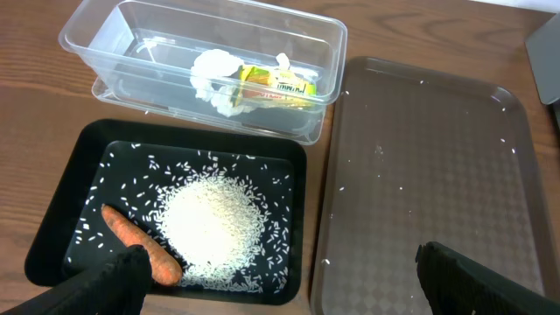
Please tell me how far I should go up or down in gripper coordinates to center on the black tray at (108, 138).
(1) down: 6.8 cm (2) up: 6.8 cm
(1)
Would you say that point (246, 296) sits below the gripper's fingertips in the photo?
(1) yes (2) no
(1)
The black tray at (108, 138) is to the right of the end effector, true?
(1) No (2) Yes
(1)
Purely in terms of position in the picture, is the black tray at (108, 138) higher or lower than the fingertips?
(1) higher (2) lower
(1)
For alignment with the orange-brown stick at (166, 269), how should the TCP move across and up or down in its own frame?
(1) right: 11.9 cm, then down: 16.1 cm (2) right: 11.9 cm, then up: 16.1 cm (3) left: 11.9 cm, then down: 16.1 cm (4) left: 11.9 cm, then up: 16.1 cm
(3)
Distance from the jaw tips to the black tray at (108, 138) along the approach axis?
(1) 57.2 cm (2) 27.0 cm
(2)
